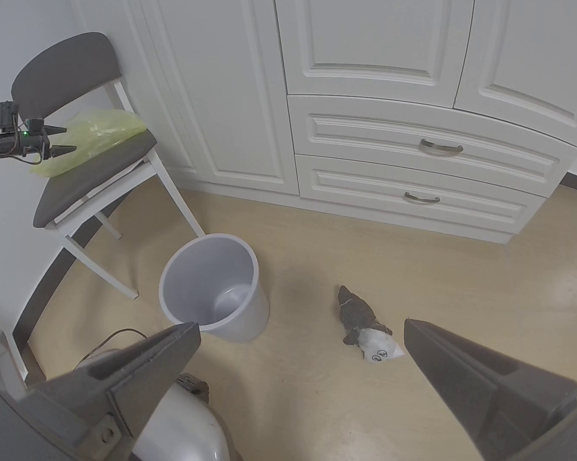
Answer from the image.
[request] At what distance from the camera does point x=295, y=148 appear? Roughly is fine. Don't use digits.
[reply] Twenty-five inches
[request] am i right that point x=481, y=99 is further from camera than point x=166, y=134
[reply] Nope
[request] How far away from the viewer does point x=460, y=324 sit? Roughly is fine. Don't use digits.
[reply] Twenty inches
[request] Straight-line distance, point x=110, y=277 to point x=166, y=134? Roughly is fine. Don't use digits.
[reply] Twenty-two inches
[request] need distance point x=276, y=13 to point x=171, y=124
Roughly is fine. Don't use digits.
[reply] Twenty-two inches
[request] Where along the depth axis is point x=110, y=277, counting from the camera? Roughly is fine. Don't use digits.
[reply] Twenty-three inches
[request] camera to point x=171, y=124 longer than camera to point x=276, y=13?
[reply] Yep
